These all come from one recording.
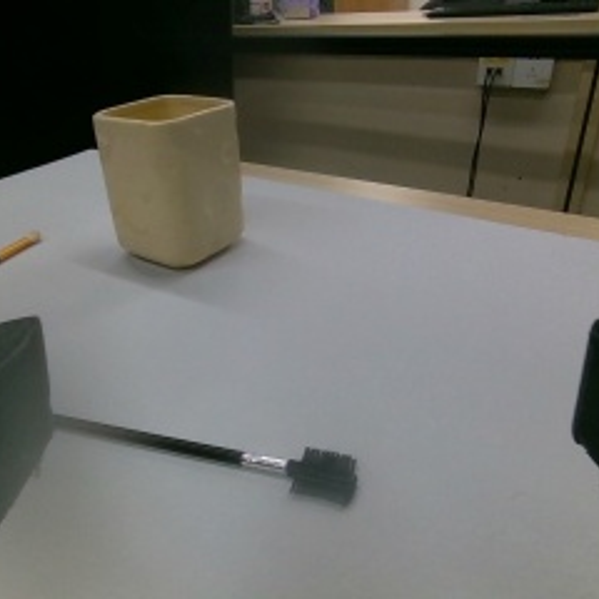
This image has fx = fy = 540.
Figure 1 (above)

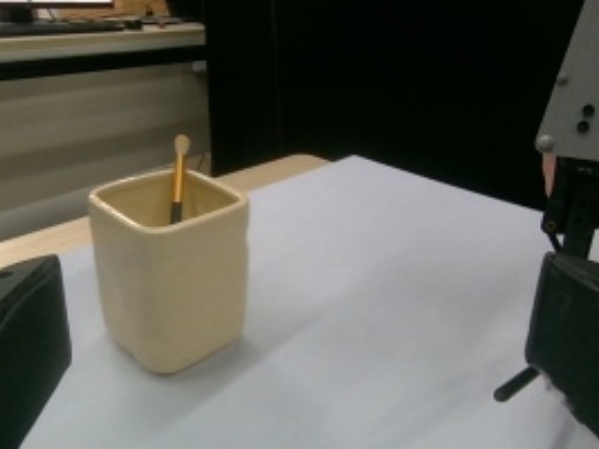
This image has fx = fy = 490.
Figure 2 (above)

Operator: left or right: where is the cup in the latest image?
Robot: Left.
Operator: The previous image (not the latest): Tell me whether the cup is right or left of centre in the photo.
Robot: Left.
